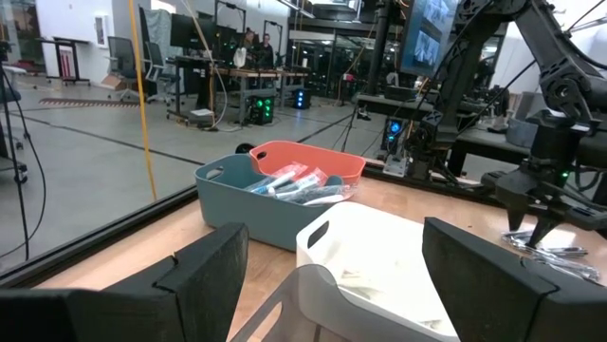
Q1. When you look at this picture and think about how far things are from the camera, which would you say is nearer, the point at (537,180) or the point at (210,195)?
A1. point at (210,195)

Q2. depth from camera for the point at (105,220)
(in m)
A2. 1.887

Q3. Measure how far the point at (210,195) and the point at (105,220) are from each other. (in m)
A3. 1.863

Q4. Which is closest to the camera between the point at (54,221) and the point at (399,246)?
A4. point at (399,246)

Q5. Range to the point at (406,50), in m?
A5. 1.189

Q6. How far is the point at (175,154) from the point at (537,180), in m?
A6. 3.156

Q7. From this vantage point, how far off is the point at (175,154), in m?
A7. 3.133

